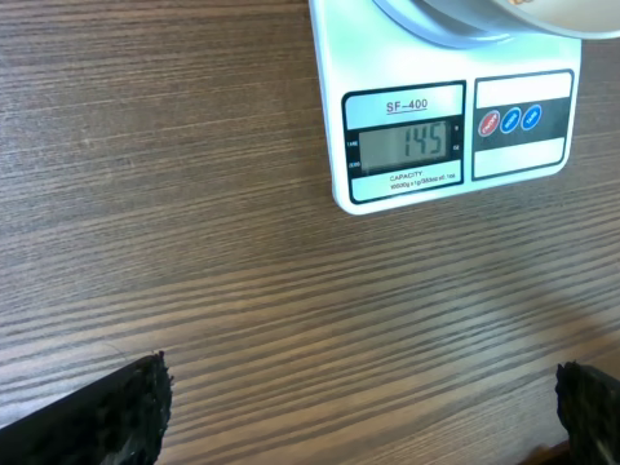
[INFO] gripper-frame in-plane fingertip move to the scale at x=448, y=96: Right 39 mm, up 40 mm.
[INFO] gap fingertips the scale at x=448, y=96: 162 mm.
